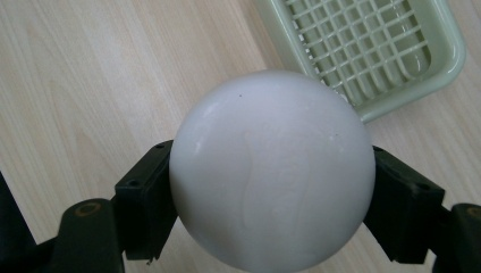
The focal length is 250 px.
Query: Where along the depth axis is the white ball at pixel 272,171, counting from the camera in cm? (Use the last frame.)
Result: 6.6
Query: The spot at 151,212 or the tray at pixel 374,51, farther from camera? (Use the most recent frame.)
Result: tray at pixel 374,51
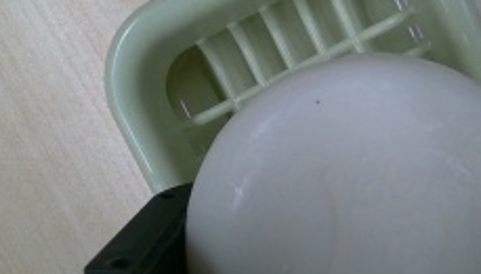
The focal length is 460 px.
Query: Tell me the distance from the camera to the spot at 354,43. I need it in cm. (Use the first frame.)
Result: 15.6
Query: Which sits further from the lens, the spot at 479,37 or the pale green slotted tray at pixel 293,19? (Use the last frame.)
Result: pale green slotted tray at pixel 293,19
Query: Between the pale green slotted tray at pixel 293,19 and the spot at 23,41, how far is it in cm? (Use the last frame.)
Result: 8.2
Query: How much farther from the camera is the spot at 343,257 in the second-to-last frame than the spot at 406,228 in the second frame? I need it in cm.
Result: 11.3
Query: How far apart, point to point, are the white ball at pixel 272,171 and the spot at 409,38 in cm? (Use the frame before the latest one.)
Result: 14.3
